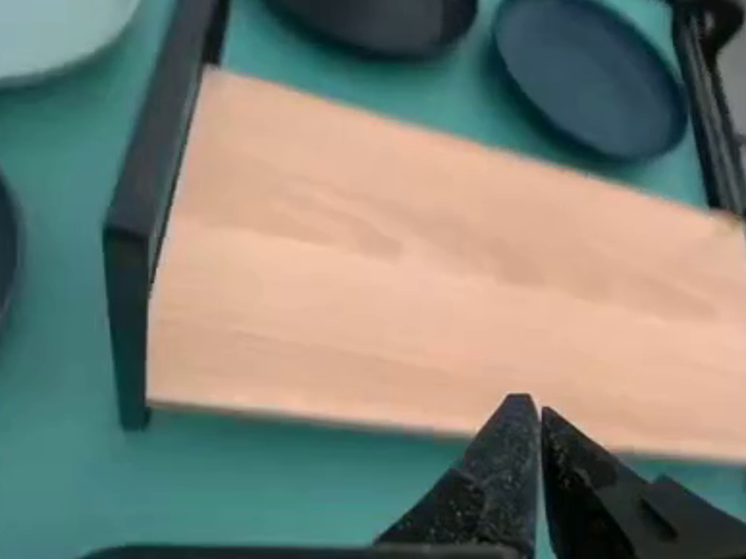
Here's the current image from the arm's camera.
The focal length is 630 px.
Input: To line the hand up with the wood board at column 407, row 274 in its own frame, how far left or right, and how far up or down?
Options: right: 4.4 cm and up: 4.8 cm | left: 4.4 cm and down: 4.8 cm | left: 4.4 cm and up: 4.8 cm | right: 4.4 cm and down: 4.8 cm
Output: left: 4.4 cm and down: 4.8 cm
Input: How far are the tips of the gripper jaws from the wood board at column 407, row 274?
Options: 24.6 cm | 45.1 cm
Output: 24.6 cm
